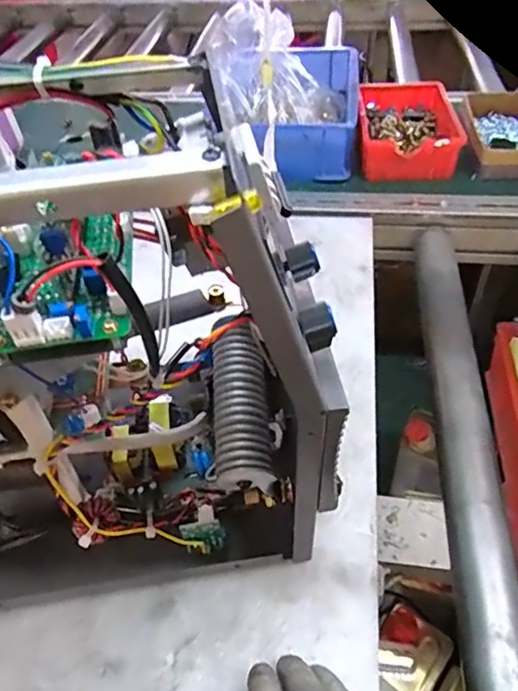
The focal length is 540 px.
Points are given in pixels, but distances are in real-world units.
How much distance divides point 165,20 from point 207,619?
61.51 inches

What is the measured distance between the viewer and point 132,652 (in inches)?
14.25

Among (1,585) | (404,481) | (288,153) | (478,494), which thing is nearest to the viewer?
(1,585)

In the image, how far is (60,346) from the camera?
0.748 ft

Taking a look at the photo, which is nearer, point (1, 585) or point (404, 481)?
point (1, 585)

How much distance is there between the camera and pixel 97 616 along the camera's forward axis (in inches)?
14.89

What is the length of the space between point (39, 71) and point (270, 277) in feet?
0.590

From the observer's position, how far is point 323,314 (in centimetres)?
26.2

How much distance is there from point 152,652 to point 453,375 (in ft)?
1.150

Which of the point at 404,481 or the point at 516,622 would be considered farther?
the point at 404,481

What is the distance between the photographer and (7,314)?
21.3 centimetres

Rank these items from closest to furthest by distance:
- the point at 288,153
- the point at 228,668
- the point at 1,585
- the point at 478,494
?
1. the point at 228,668
2. the point at 1,585
3. the point at 478,494
4. the point at 288,153

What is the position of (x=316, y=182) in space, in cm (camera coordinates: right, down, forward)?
(8.1, -22.9, 75.7)

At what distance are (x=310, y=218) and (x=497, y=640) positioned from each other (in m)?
0.519

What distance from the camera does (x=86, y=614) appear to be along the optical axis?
379 millimetres

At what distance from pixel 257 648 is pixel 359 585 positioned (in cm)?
8.1

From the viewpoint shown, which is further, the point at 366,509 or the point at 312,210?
the point at 312,210

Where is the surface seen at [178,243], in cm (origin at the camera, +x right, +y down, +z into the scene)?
(-4.8, -6.1, 32.1)

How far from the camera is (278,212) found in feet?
1.070

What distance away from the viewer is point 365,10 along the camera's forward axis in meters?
1.510

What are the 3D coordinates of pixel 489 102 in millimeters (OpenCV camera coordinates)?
(361, -381, 845)

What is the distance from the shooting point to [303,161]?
0.737 metres

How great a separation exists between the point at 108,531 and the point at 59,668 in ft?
0.315
